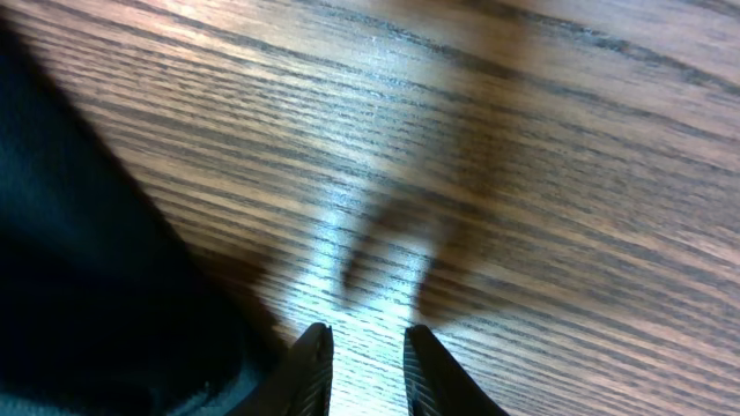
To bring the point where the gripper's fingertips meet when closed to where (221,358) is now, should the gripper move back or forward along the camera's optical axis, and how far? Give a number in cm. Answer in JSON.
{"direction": "forward", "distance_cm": 1.9}

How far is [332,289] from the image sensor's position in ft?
0.336

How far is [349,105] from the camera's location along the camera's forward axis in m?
0.079

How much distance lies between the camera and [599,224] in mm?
79

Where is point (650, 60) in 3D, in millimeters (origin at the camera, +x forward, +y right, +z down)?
(65, 49, -25)

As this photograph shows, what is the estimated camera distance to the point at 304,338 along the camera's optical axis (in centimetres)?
8.2

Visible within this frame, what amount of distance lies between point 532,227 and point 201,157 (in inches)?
3.15

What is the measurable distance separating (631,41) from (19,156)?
0.135 meters

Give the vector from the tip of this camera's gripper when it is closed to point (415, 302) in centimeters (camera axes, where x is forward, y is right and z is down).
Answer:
(0.4, 1.3, -1.0)

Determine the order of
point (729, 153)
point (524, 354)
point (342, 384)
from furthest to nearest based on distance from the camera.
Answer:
point (342, 384)
point (524, 354)
point (729, 153)

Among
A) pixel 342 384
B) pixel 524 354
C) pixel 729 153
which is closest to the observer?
pixel 729 153

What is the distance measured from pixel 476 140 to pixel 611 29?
2.9cm

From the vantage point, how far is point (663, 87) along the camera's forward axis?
66 millimetres

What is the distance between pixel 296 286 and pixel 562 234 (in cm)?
6.9

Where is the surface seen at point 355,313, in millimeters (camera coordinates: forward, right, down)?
(105, -3, 30)

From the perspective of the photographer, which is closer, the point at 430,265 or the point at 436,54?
the point at 436,54

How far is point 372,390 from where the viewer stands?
11.7 cm

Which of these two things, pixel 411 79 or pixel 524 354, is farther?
pixel 524 354

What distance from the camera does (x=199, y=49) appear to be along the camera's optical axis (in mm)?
81

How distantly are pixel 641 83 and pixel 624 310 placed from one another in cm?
5.2

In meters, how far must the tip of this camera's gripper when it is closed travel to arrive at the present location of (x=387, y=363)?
0.021

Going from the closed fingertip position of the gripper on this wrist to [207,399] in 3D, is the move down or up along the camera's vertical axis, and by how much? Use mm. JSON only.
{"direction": "down", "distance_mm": 23}

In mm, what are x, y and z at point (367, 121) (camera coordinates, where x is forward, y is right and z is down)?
(80, 0, -18)

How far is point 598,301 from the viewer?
0.087m

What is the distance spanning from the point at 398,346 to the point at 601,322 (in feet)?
0.170

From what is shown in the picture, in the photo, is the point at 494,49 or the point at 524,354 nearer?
the point at 494,49

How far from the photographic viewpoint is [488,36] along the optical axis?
2.69 inches
